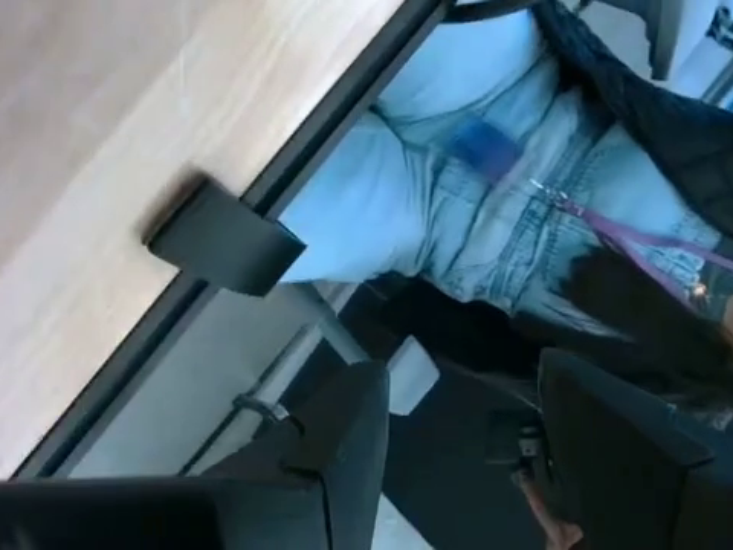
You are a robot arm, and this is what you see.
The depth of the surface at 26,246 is 4 in.
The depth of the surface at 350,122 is 6 in.
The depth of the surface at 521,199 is 20 in.
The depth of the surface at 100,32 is 4 in.
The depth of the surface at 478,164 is 20 in.
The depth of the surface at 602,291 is 19 in.
